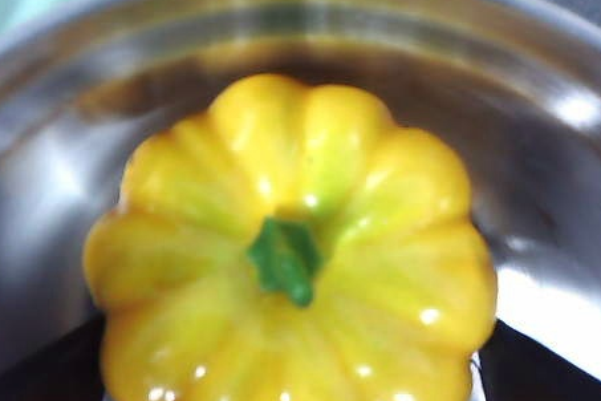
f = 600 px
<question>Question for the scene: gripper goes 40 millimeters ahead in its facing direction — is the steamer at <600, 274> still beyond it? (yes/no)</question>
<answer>no</answer>
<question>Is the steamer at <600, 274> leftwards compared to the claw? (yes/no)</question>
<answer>no</answer>
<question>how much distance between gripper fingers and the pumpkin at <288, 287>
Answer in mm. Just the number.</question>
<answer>35</answer>
